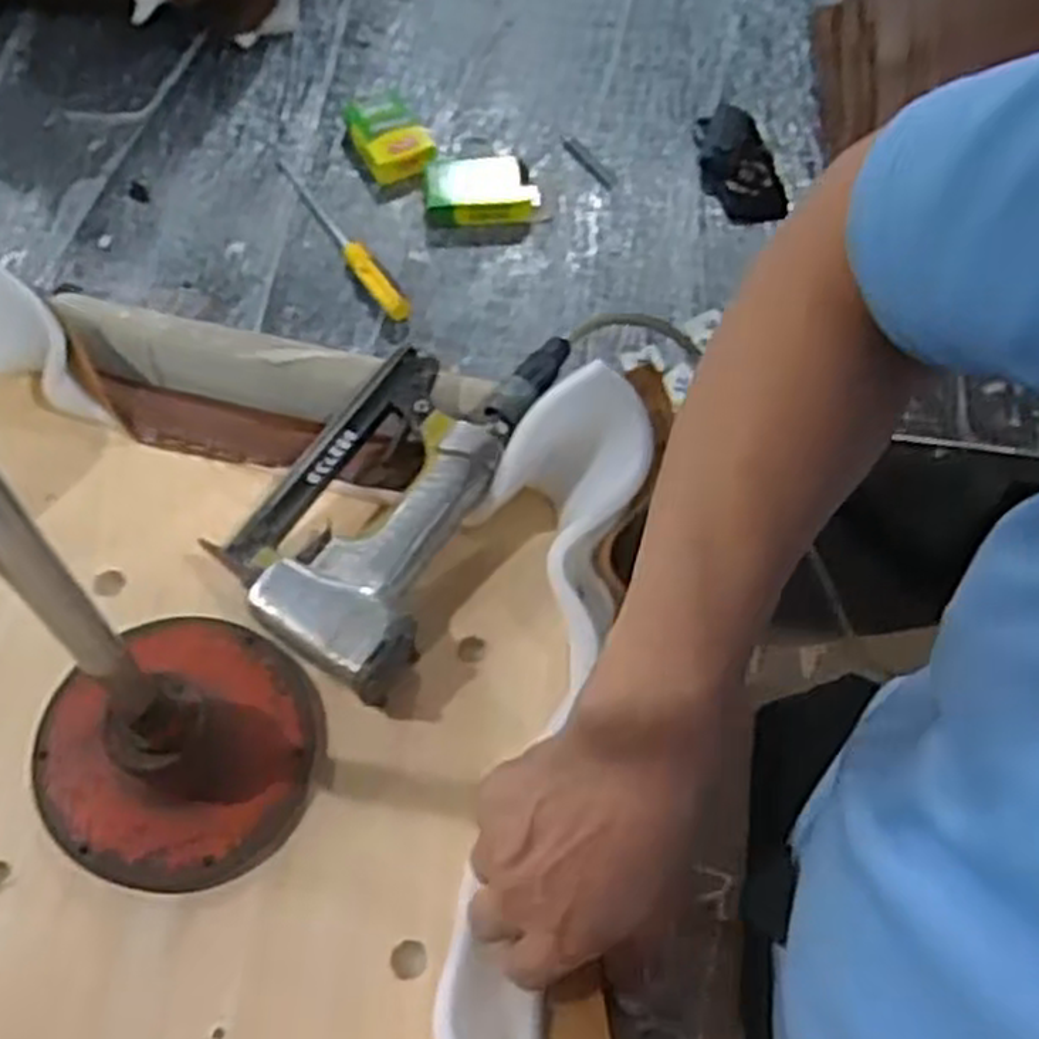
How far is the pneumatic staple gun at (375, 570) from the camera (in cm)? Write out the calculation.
Edge pixels: (561, 337), (318, 668)
Physical span across the line of sight ≈ 25.0 cm
Span in the image = √((561 - 318)² + (668 - 337)²) = 411 px
Focal length ≈ 1050 px
Depth = focal length · physical span / span in the image = 1050 · 25.0 / 411 = 63.9 cm
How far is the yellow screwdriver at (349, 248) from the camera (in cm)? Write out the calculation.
Edge pixels: (278, 162), (407, 320)
Physical span across the line of sight ≈ 23.8 cm
Span in the image = √((407 - 278)² + (320 - 162)²) = 204 px
Depth = focal length · physical span / span in the image = 1050 · 23.8 / 204 = 122.5 cm
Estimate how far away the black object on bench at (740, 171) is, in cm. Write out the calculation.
Edge pixels: (720, 102), (763, 223)
Physical span across the line of sight ≈ 16.2 cm
Span in the image = √((763 - 720)² + (223 - 102)²) = 128 px
Depth = focal length · physical span / span in the image = 1050 · 16.2 / 128 = 132.9 cm
